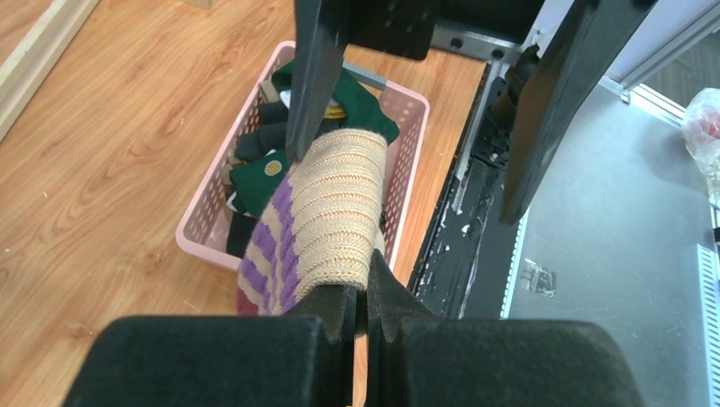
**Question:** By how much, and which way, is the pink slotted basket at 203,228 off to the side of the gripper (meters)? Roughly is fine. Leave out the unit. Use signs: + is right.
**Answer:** -0.18

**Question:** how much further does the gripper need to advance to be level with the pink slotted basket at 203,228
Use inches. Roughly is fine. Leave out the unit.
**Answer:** 6

